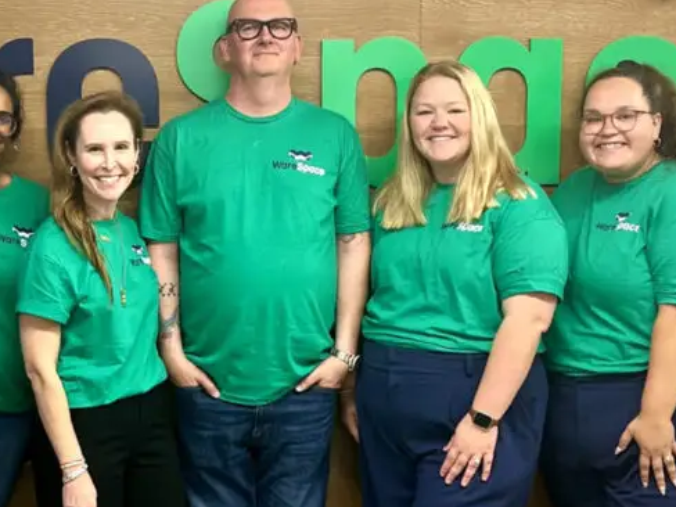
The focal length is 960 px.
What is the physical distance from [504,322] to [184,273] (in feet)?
2.48

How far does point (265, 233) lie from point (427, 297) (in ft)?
1.32

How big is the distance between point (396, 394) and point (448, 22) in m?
1.03

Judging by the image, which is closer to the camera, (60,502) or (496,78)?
(60,502)

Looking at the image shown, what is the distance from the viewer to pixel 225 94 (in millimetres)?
2474

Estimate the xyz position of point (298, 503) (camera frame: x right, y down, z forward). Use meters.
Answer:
(-0.10, 0.61, 2.31)

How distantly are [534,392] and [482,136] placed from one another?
1.93 feet

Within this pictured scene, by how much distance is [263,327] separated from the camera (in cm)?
223

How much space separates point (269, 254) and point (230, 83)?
0.50m

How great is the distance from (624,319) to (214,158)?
1.01 m

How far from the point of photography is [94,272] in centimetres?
201

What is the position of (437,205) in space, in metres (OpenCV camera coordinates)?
(0.22, -0.11, 2.22)

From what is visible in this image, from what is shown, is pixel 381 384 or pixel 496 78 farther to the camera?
pixel 496 78

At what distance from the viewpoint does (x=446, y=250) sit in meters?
2.15

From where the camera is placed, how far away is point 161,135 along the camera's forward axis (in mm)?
2327

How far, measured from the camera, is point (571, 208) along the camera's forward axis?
2.36 meters

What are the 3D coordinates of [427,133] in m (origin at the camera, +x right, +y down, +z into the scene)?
(0.20, -0.27, 2.19)

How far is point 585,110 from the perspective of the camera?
2.30 m

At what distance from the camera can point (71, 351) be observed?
2.01 m

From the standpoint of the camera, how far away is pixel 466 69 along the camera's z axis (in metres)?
2.22
